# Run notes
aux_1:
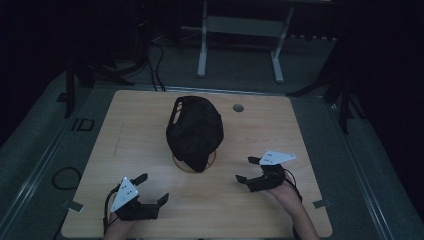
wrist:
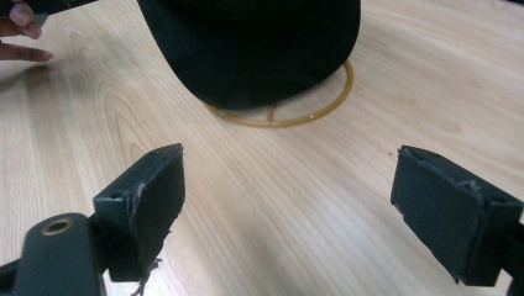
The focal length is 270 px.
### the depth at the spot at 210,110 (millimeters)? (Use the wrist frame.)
254

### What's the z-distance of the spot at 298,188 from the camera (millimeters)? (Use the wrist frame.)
194

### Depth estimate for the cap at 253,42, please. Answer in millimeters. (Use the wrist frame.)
212

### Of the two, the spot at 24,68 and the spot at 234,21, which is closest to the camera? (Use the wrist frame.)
spot at 234,21

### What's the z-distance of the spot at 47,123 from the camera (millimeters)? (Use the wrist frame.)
258

